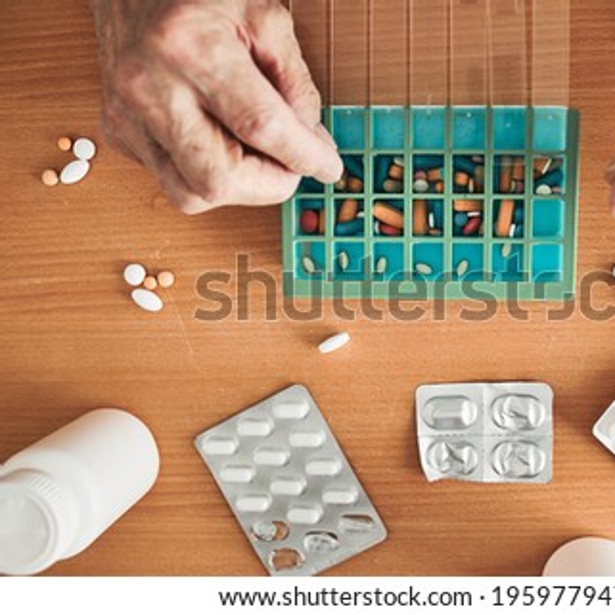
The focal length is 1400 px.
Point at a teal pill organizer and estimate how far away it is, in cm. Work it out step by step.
Position in the image: (439, 207)
Endpoints: (286, 230), (577, 184)
Size in pixels = sqrt((577 - 286)^2 + (230 - 184)^2) = 295 px
Real size ≈ 15.9 cm
Depth = focal length * real size / size in pixels = 1400 * 15.9 / 295 = 75.5 cm
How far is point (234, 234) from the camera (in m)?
0.780
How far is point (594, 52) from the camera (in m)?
0.757
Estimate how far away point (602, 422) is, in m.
0.781
